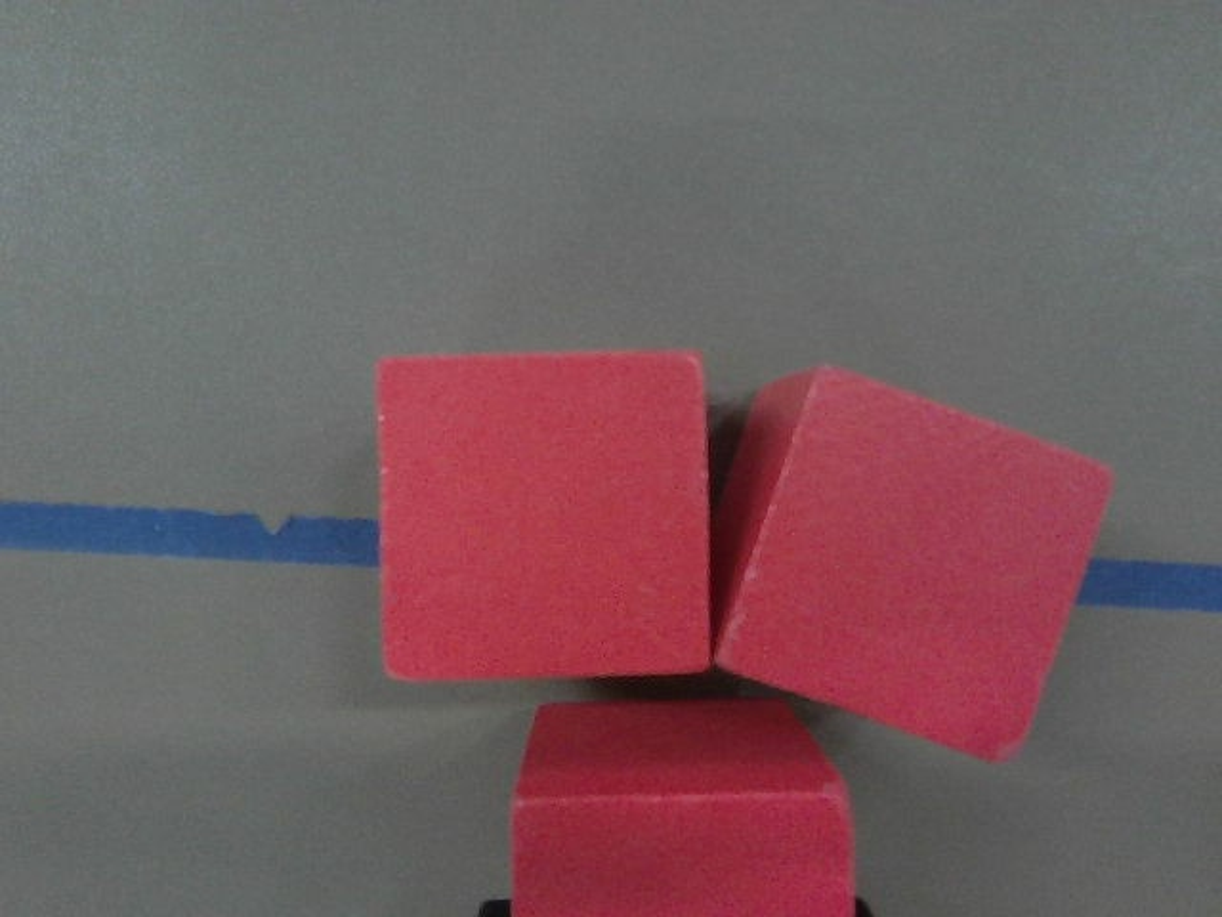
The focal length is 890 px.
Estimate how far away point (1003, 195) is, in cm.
18.7
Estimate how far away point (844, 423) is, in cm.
13.9
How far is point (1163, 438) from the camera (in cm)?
18.9
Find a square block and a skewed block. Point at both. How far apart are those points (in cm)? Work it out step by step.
Square block: pixel (545, 518), depth ≈ 13.7 cm
Skewed block: pixel (915, 558), depth ≈ 14.0 cm
Difference in the image plane ≈ 5.9 cm
Depth difference = 14.0 − 13.7 = 0.3 cm
Straight-line distance = √(difference in the image plane² + depth difference²) = √(5.9² + 0.3²) = 5.9 cm
